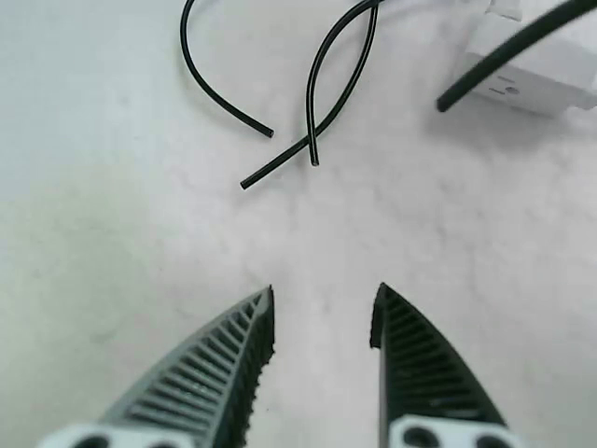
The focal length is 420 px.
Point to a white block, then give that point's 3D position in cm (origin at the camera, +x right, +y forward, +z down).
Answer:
(535,70), at (9.0, 16.0, -5.8)

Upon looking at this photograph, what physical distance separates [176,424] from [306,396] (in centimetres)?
10.8

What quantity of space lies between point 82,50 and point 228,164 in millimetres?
120

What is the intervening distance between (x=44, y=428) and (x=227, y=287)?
109 mm

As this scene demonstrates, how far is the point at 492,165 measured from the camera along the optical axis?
0.184 m

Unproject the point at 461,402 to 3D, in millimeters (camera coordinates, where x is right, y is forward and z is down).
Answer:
(33, 85, 36)

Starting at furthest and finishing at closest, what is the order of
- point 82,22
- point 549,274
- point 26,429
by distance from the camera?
1. point 82,22
2. point 26,429
3. point 549,274

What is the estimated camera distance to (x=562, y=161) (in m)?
0.179

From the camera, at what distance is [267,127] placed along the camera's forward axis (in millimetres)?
205

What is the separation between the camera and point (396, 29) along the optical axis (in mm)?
208

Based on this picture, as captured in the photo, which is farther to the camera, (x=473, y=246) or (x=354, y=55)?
(x=354, y=55)

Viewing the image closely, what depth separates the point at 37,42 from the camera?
0.833 feet

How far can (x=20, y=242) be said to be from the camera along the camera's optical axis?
22.3cm

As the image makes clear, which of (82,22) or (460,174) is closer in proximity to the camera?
(460,174)

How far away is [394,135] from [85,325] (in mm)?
173

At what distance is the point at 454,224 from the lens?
0.181 m

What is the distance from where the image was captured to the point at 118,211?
216 mm

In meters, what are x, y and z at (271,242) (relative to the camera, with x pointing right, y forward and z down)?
(-0.013, 0.196, 0.009)
